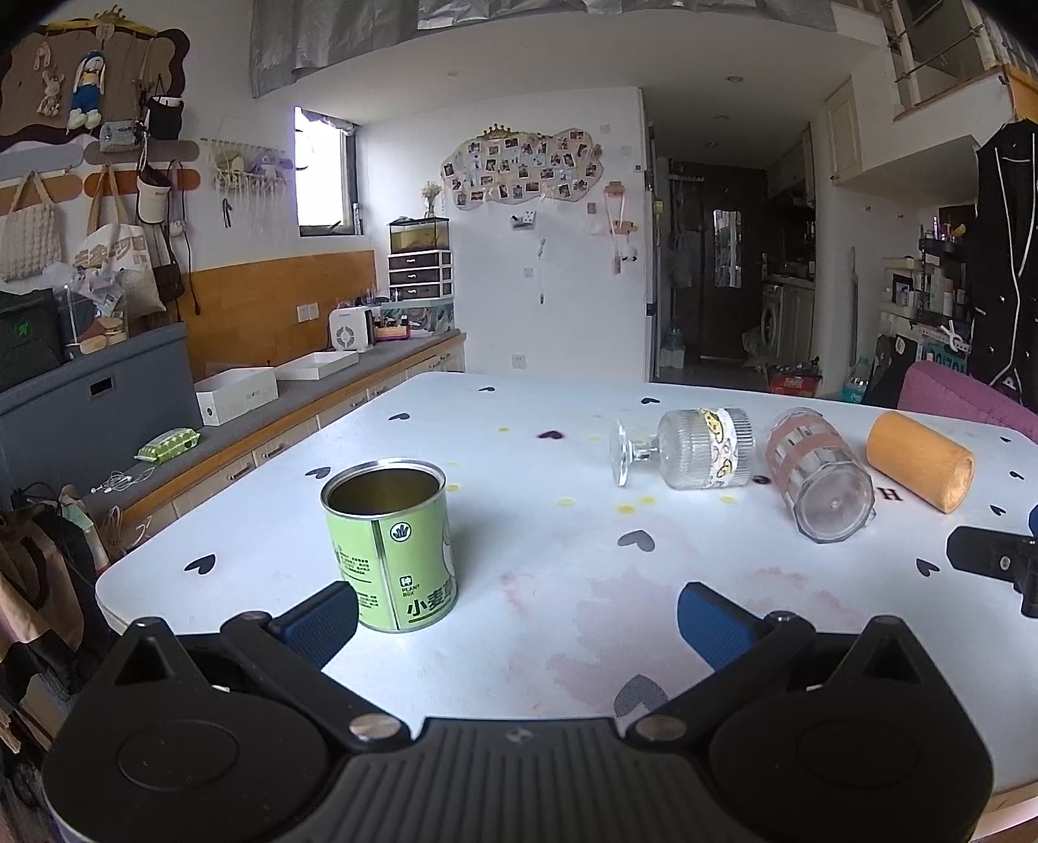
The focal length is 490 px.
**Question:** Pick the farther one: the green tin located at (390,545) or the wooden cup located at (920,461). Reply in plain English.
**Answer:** Of the two, the green tin located at (390,545) and the wooden cup located at (920,461), the farther is the wooden cup.

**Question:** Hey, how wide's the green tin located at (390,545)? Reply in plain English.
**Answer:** The breadth of the green tin located at (390,545) is about 0.07m.

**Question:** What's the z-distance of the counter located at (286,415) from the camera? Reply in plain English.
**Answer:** The z-distance from the camera to the counter located at (286,415) is 1.42m.

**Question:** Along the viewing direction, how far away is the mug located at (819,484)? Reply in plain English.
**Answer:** In camera coordinates, the mug located at (819,484) has a depth of 0.31m.

